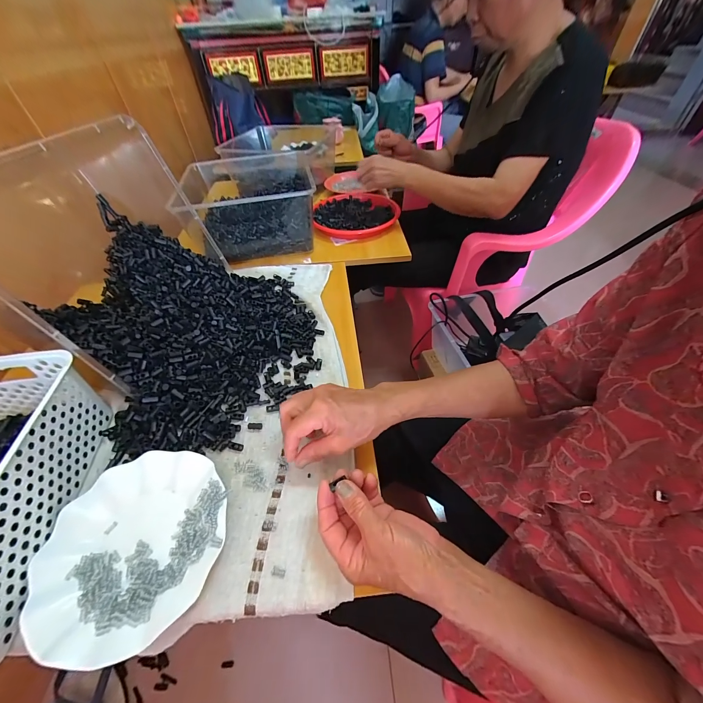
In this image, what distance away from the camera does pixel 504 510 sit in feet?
1.138

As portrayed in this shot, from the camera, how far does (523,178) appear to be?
643 millimetres

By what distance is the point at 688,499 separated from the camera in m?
0.202

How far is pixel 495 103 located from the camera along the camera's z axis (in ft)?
2.318

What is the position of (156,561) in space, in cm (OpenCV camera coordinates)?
(-20.1, 21.7, 31.0)

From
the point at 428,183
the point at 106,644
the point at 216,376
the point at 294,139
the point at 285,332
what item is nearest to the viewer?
the point at 106,644

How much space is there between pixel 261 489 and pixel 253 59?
208.7 centimetres

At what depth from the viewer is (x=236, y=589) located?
30.0 centimetres

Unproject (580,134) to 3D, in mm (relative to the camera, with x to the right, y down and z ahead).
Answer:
(501, -474, 655)

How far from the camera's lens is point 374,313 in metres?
1.233

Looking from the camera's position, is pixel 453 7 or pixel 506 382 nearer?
pixel 506 382

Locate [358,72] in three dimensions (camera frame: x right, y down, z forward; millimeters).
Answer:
(37, -1576, 1696)

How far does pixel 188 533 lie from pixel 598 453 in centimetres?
43.8

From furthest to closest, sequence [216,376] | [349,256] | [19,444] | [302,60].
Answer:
[302,60] → [349,256] → [216,376] → [19,444]

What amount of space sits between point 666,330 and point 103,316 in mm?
678

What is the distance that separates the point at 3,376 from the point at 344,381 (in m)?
0.438

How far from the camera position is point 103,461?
15.24 inches

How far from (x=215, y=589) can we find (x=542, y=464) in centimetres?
37.8

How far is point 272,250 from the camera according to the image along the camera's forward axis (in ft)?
2.271

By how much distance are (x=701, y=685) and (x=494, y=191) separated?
0.741m

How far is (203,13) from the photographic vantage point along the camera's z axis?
1.541 metres

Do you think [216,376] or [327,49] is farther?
[327,49]
